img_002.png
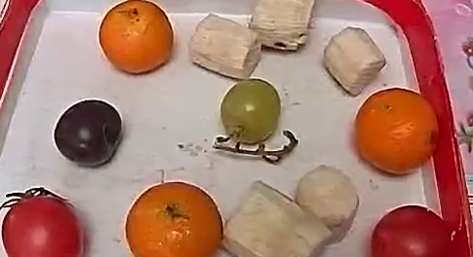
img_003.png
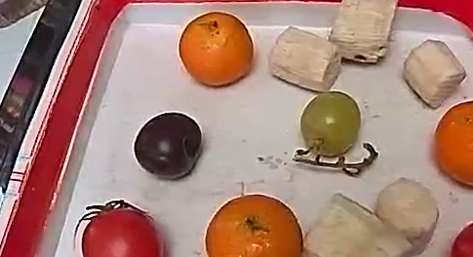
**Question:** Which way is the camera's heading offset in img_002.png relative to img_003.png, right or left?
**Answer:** right

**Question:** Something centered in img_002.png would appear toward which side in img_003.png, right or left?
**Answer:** right

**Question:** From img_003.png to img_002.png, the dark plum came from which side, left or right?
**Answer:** right

